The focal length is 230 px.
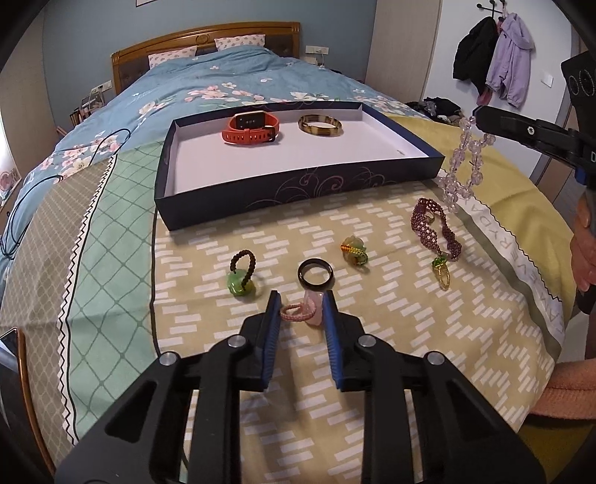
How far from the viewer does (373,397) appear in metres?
0.05

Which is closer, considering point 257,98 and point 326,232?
point 326,232

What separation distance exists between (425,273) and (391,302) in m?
0.04

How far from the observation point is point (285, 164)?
225 mm

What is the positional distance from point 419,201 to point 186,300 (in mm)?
216

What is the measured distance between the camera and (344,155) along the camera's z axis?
0.25m

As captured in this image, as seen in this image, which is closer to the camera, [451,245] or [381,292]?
[381,292]

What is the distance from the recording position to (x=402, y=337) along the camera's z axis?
0.387ft

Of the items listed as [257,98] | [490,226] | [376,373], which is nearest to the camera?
[376,373]

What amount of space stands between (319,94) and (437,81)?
4.583 feet

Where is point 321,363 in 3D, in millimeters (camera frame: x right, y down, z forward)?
(11, 65, 107)

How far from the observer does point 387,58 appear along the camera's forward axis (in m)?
1.68

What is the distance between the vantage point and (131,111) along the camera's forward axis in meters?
0.61

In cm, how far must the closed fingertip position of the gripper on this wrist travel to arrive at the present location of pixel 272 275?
2.4

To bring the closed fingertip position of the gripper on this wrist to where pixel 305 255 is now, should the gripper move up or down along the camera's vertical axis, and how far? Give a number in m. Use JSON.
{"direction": "up", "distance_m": 0.025}

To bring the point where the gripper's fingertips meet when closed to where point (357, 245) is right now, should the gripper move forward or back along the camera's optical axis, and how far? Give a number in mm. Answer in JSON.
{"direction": "forward", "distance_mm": 19}

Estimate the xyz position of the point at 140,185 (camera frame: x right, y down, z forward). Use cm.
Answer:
(-16.9, -5.8, 19.5)

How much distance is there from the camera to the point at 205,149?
240mm

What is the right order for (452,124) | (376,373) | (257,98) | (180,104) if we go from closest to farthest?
(376,373) → (180,104) → (257,98) → (452,124)

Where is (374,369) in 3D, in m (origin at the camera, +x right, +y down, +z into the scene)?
(0.024, 0.041, 0.062)

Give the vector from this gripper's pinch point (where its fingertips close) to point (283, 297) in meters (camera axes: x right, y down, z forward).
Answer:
(-0.010, -0.001, 0.002)

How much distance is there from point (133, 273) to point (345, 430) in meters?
0.16

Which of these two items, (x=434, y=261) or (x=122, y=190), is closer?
(x=434, y=261)

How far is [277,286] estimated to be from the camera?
13.7cm

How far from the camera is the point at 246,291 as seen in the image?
5.12 inches

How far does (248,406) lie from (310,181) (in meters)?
0.16

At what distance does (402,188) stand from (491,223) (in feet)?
0.40
